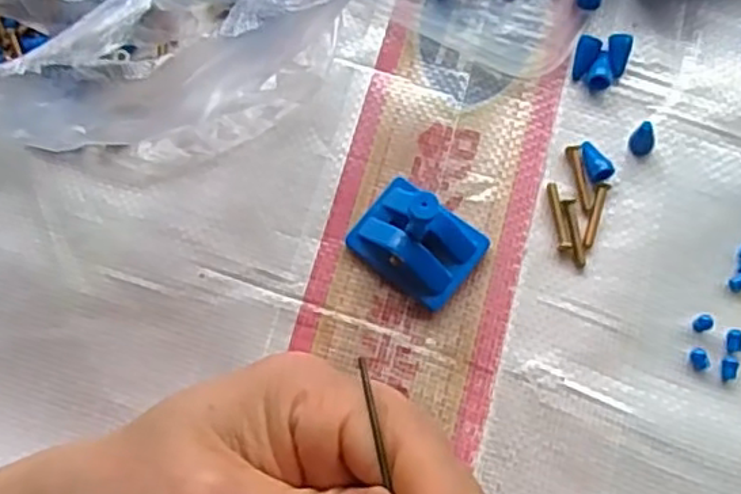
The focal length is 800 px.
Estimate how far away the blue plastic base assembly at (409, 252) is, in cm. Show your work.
Opposite edges: (369, 206), (464, 283)
True span ≈ 4.5 cm
Span in pixels = sqrt((464 - 369)^2 + (283 - 206)^2) = 122 px
Depth = focal length * true span / span in pixels = 800 * 4.5 / 122 = 29.5 cm
